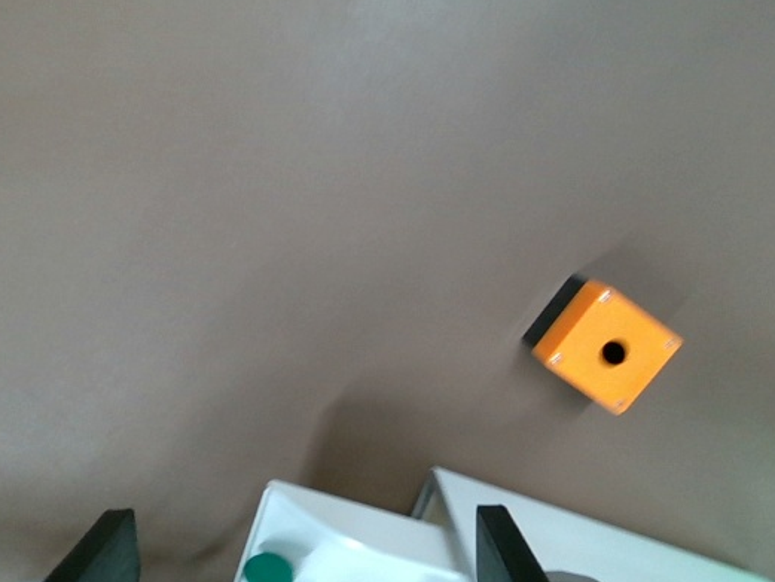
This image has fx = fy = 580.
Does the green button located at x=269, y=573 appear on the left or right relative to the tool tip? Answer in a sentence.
To grasp the green button located at x=269, y=573, the jaws have to slide left.

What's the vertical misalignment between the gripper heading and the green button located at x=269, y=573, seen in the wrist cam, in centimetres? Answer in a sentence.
In the wrist camera image, the vertical offset of the green button located at x=269, y=573 from the gripper's pointing line is 17.0 cm down.

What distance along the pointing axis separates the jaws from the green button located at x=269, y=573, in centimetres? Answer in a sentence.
The along-axis distance from the fingertips to the green button located at x=269, y=573 works out to 24.9 cm.

